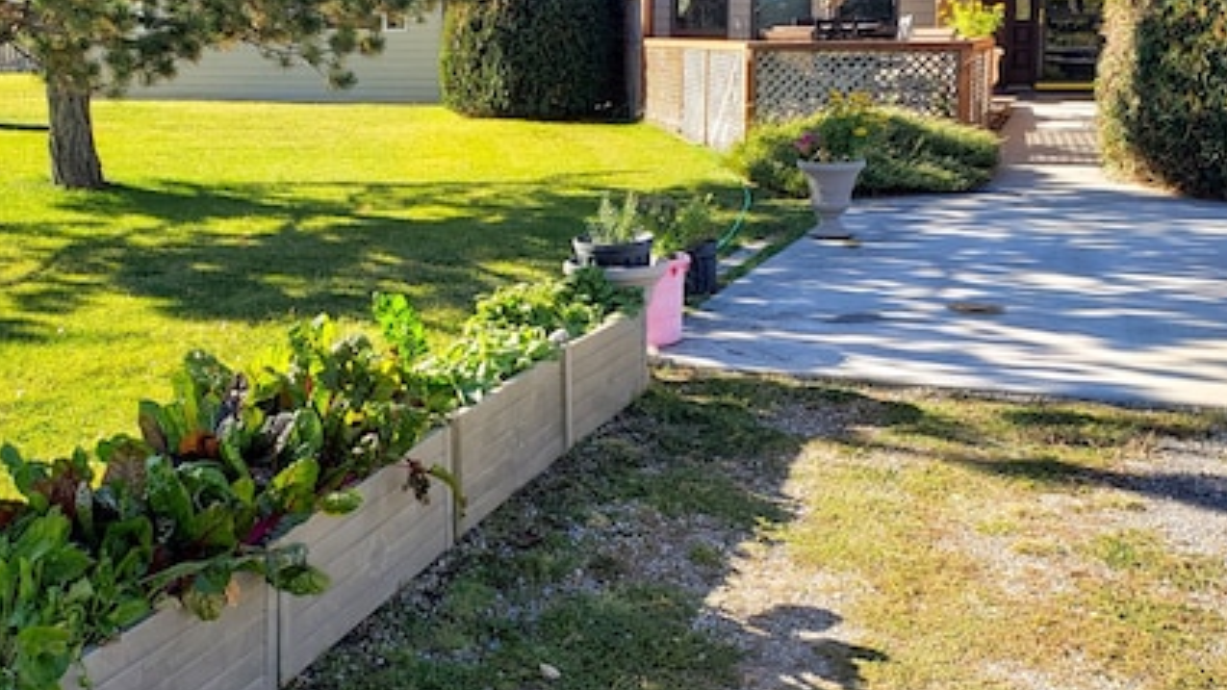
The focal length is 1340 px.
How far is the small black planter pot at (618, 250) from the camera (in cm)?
582.4
